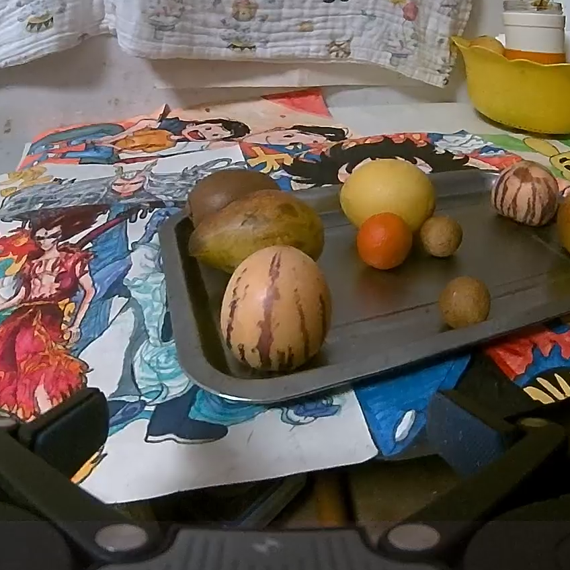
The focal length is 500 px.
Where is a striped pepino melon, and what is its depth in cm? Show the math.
Location: (275, 304)
Endpoints: (222, 305), (330, 312)
Apparent size = √((330 − 222)² + (312 − 305)²) = 108 px
Real size ≈ 4.7 cm
Distance = focal length × real size ÷ apparent size = 500 × 4.7 ÷ 108 = 21.8 cm
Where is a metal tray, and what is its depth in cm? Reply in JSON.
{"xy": [388, 322], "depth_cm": 25.5}
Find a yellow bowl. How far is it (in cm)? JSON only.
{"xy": [525, 95], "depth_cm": 49.7}
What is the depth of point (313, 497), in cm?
17.6
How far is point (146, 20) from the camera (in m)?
0.478
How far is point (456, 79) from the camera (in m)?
0.639
